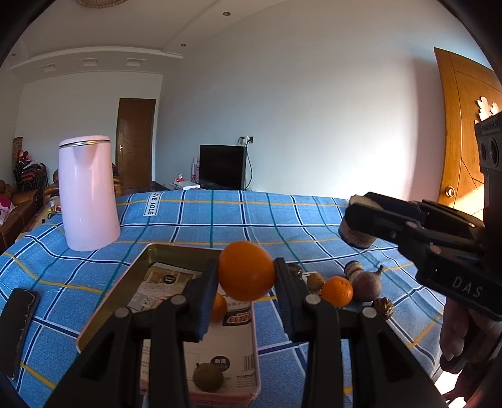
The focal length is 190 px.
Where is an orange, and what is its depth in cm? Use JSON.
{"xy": [246, 272], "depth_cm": 10.2}
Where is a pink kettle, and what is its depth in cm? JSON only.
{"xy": [86, 176], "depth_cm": 24.9}
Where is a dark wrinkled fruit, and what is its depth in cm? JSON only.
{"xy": [208, 377], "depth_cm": 11.0}
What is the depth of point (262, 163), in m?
1.757
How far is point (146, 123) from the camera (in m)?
3.567
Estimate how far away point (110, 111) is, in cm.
282.9
